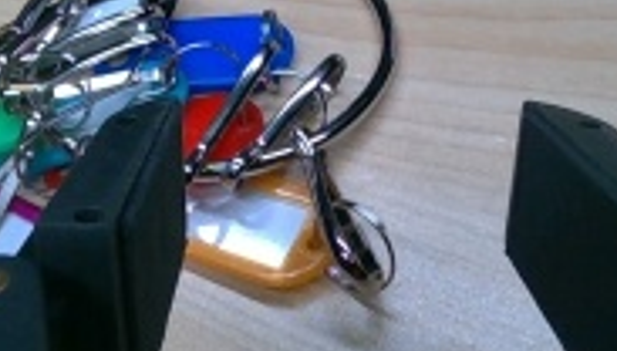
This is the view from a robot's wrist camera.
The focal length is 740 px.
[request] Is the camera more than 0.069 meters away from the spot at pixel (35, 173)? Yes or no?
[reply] Yes
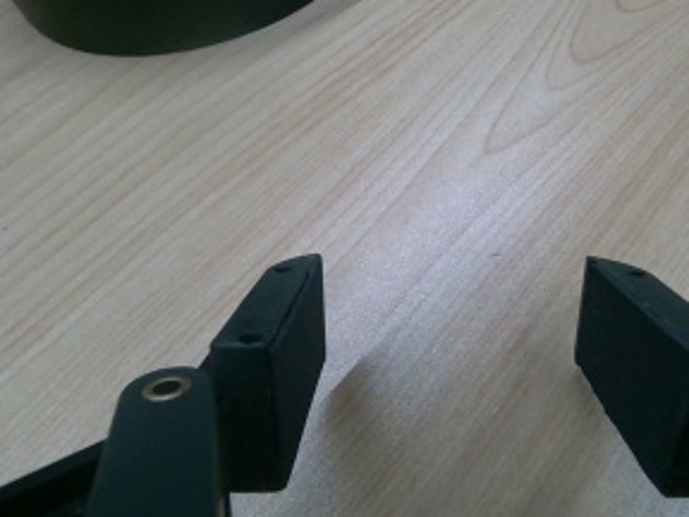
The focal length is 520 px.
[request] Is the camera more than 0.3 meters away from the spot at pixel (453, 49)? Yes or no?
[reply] No
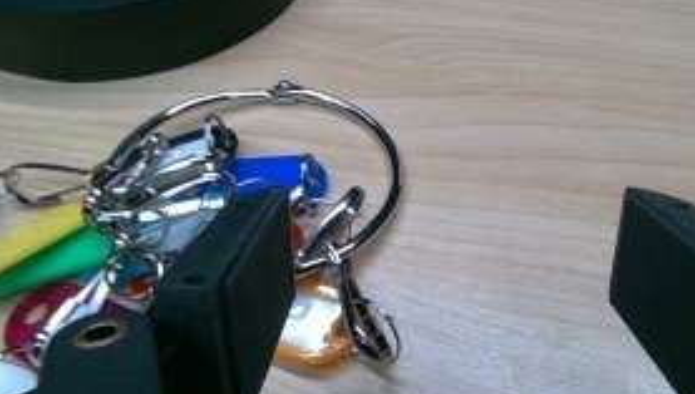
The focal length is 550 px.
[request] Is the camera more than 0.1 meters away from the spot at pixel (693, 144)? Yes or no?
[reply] Yes
